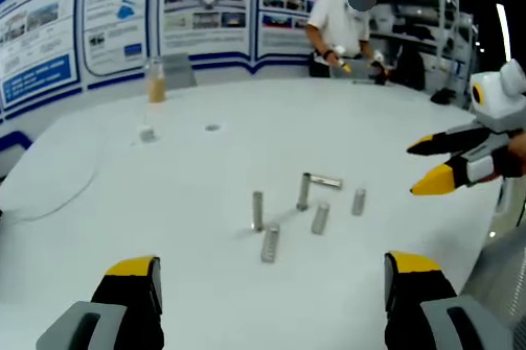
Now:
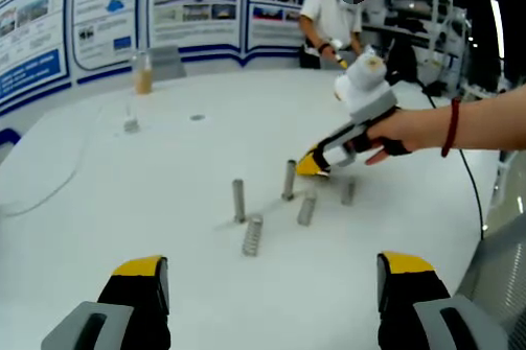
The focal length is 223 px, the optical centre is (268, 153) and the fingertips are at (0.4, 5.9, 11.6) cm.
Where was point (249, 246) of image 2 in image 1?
[267, 253]
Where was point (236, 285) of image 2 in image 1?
[254, 290]
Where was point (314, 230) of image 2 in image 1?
[326, 238]
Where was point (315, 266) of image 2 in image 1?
[327, 272]
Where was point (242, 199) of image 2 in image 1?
[260, 210]
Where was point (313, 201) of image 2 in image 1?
[326, 210]
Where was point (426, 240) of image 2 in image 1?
[431, 245]
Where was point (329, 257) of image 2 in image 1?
[341, 263]
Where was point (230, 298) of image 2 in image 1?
[248, 302]
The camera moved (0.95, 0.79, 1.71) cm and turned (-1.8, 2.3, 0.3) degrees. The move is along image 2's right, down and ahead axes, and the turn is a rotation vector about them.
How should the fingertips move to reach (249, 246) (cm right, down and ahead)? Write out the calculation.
Match in image 1: (267, 253)
Lens distortion: small
Without the rotation = (267, 253) rotated by (1.8, -2.3, -0.3) degrees = (259, 245)
Disparity in x = 259 - 249 = 10 px
Pixels from centre = 259 - 268 = -9 px
Depth = (focal length * move right - pixels from centre * move ahead) / disparity = (223 * 0.95 - (-9) * 1.71) / 10 = (211.85 - (-15.39)) / 10 = 227.24 / 10 = 22.7 cm
Right of the camera ~ -2.1 cm
Down from the camera ~ 10.1 cm
From the fingertips = (right, down, depth) - fingertips = (-2.1, 10.1, 22.7) - (0.4, 5.9, 11.6) = (-2.5, 4.2, 11.1) cm
If I closed now, would that point be between the fingertips? no
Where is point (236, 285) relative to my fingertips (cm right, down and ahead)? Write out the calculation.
Match in image 1: (254, 290)
Lens distortion: too large to triangulate
Estimated depth ~ 18.6 cm
Right of the camera ~ -3.1 cm
Down from the camera ~ 12.7 cm
From the fingertips = (right, down, depth) - fingertips = (-3.1, 12.7, 18.6) - (0.4, 5.9, 11.6) = (-3.5, 6.8, 7.0) cm
If I closed now, would that point be between the fingertips? no
